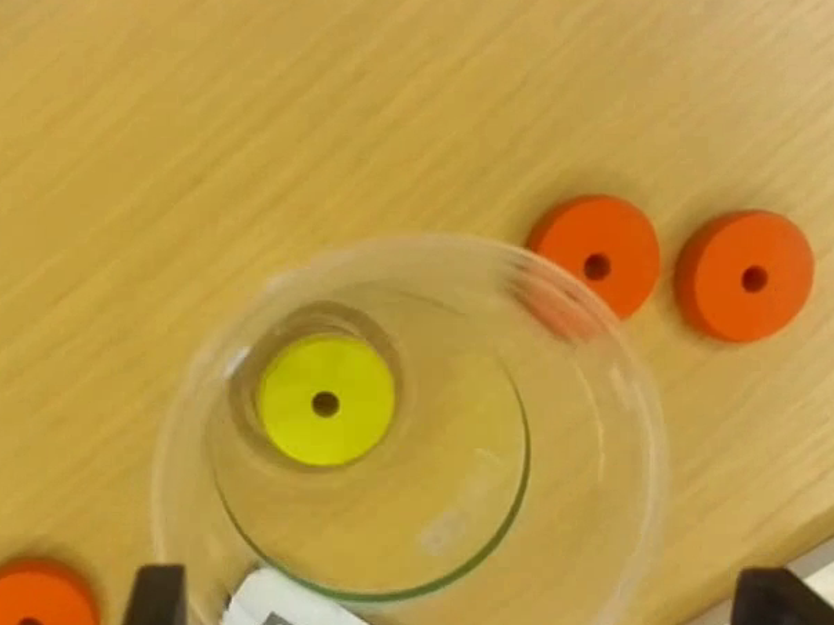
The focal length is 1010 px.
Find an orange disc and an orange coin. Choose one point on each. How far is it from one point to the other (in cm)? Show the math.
Orange disc: pixel (747, 254), depth: about 28.1 cm
Orange coin: pixel (594, 237), depth: about 27.5 cm
Offset in the image plane: about 4.5 cm
Depth offset = 28.1 - 27.5 = 0.6 cm
Distance = sqrt(offset in the image plane^2 + depth offset^2) = sqrt(4.5^2 + 0.6^2) = 4.5 cm
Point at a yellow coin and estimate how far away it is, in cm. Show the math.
Location: (325, 396)
Edges: (256, 400), (394, 400)
Span in pixels = 394 - 256 = 138 px
True span: about 3.8 cm
Depth = focal length * true span / span in pixels = 1010 * 3.8 / 138 = 27.8 cm
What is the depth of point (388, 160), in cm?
27.4
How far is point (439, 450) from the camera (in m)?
0.30
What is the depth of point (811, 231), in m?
0.29
